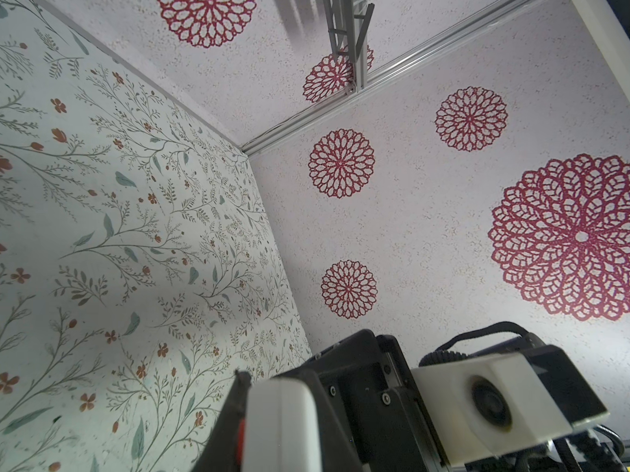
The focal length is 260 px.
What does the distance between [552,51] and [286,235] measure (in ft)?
2.759

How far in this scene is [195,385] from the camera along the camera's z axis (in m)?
0.330

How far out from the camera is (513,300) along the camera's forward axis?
0.781m

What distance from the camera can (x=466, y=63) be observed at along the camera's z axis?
0.804m

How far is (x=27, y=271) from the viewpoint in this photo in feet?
0.627

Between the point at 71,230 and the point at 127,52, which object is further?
the point at 127,52

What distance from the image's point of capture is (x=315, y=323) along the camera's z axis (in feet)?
2.835

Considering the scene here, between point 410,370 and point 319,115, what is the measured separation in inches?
31.33

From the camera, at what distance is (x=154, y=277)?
12.64 inches

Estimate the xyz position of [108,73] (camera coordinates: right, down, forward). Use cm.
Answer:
(-31.4, -23.1, 35.8)

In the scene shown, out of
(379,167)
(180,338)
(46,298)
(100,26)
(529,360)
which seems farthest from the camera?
(379,167)

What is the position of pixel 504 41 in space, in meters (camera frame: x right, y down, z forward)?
(0.504, -0.492, 0.789)

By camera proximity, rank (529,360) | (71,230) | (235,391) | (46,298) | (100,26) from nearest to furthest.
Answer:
(235,391), (529,360), (46,298), (71,230), (100,26)

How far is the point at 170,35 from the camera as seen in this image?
1.462 feet

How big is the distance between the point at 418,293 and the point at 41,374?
0.819 meters

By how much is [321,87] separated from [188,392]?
774mm

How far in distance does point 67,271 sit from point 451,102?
3.064 ft

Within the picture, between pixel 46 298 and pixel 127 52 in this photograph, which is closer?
pixel 46 298

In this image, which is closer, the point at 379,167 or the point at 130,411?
the point at 130,411

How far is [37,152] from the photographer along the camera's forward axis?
22.6 cm

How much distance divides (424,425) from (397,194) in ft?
2.353

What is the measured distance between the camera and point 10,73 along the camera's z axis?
22.4 cm

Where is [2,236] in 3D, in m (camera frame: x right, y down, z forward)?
(-0.255, 0.000, 0.181)
